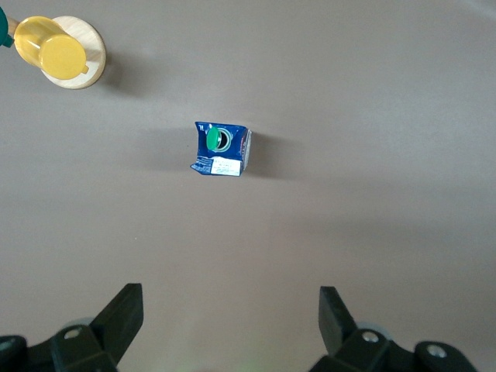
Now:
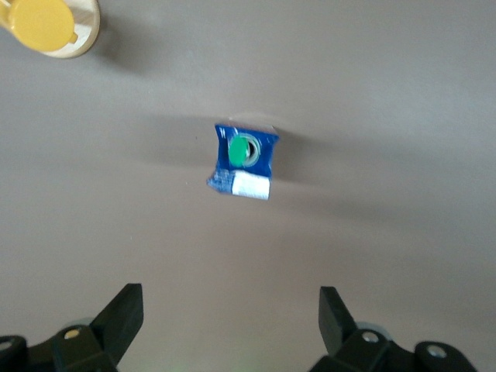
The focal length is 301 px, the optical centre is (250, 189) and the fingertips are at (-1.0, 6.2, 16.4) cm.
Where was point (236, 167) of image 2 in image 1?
[213, 153]
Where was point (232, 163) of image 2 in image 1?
[210, 150]
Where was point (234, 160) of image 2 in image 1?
[210, 147]
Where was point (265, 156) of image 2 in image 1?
[235, 143]
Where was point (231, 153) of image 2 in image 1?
[208, 142]
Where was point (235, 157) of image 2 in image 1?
[211, 145]
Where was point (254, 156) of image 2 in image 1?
[226, 143]
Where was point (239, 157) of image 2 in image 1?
[213, 144]
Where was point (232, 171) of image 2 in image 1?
[211, 158]
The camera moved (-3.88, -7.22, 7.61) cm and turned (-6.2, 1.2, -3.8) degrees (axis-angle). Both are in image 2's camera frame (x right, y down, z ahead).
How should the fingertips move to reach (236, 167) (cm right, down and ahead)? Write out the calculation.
Same point in image 1: (213, 153)
Lens distortion: small
Corrected for the turn = (213, 153) rotated by (6.2, -1.2, 3.8) degrees = (209, 117)
Disparity in y = 117 - 167 = -50 px
Pixels from centre = 117 - 189 = -72 px
Depth = (focal length · move down - pixels from centre · move ahead) / disparity = (301 · (-7.22) - (-72) · 7.61) / (-50) = (-2173.22 - (-547.92)) / (-50) = -1625.3 / (-50) = 32.5 cm
Right of the camera = (x - centre x) · depth / focal length = (236 - 250) · 32.5 / 301 = -1.5 cm
Down from the camera = (y - centre y) · depth / focal length = (167 - 189) · 32.5 / 301 = -2.4 cm
Offset = (right, down, depth) - fingertips = (-1.5, -2.4, 32.5) - (-1.0, 6.2, 16.4) = (-0.5, -8.6, 16.1) cm
Is that point where the fingertips would close? no
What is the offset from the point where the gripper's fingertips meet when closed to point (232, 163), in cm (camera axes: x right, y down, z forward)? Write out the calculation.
Same point in image 1: (210, 150)
Lens distortion: small
Corrected for the turn = (210, 150) rotated by (6.2, -1.2, 3.8) degrees = (207, 113)
Disparity in y = 113 - 163 = -50 px
Pixels from centre = 113 - 189 = -76 px
Depth = (focal length · move down - pixels from centre · move ahead) / disparity = (301 · (-7.22) - (-76) · 7.61) / (-50) = (-2173.22 - (-578.36)) / (-50) = -1594.86 / (-50) = 31.9 cm
Right of the camera = (x - centre x) · depth / focal length = (232 - 250) · 31.9 / 301 = -1.9 cm
Down from the camera = (y - centre y) · depth / focal length = (163 - 189) · 31.9 / 301 = -2.8 cm
Offset = (right, down, depth) - fingertips = (-1.9, -2.8, 31.9) - (-1.0, 6.2, 16.4) = (-0.9, -9.0, 15.5) cm
Is that point where the fingertips would close? no
